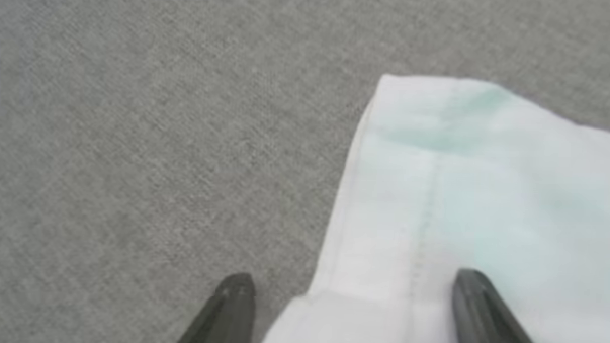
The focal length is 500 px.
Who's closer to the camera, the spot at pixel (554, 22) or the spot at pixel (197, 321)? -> the spot at pixel (197, 321)
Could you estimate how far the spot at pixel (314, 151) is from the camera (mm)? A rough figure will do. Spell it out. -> one hundred fourteen millimetres
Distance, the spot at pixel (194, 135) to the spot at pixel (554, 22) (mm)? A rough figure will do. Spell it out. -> ninety-three millimetres
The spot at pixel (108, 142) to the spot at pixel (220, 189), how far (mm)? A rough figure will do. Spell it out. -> thirty-five millimetres
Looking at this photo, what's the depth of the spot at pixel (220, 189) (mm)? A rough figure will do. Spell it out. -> one hundred fifteen millimetres
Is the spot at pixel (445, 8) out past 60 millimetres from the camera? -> yes
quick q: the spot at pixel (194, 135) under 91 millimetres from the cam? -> no
